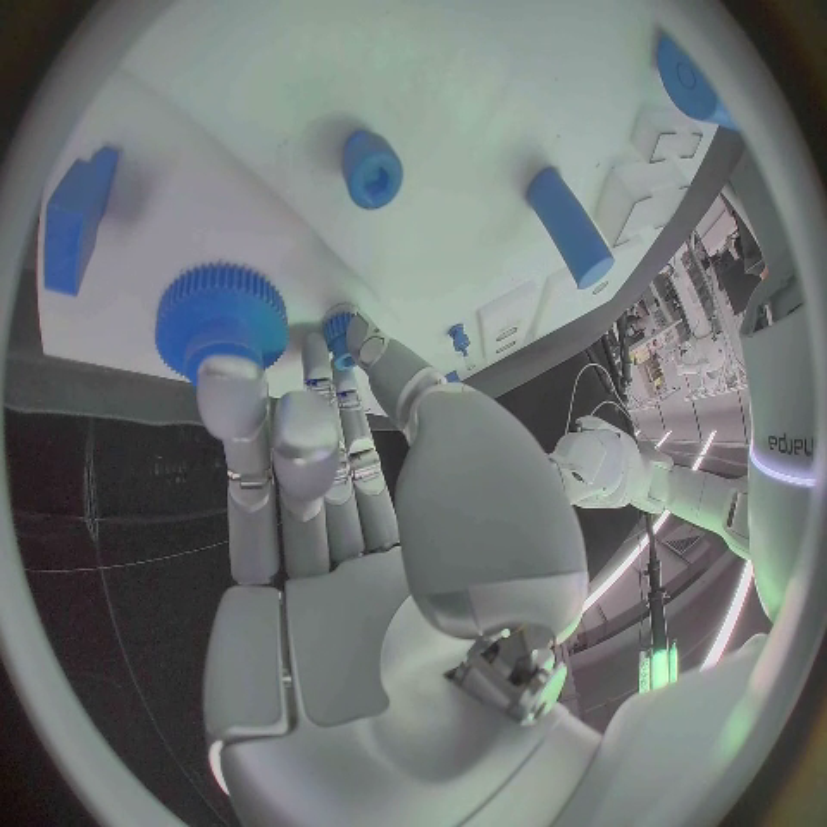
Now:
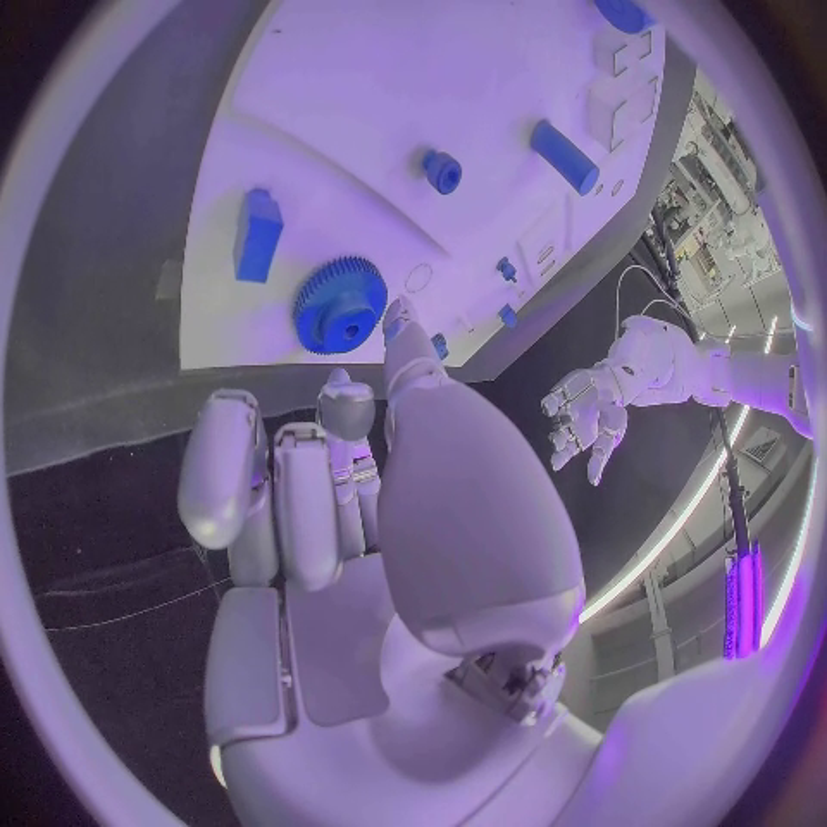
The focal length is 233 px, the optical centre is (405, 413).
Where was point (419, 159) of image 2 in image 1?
[337, 143]
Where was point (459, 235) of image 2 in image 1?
[396, 279]
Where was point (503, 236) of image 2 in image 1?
[462, 300]
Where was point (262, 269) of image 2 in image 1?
[71, 276]
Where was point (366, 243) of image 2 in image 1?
[260, 253]
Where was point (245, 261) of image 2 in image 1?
moved
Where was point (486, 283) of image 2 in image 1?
[431, 345]
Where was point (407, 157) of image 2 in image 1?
[318, 137]
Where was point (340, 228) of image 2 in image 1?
[220, 222]
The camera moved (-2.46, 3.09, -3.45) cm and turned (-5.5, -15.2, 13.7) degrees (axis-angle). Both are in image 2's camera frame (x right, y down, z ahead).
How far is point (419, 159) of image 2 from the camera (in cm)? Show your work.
In image 1: (337, 143)
Lens distortion: too large to triangulate
Depth by eye ≈ 7.6 cm
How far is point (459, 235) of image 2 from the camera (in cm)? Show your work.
In image 1: (396, 279)
Lens distortion: too large to triangulate
Depth by eye ≈ 12.7 cm
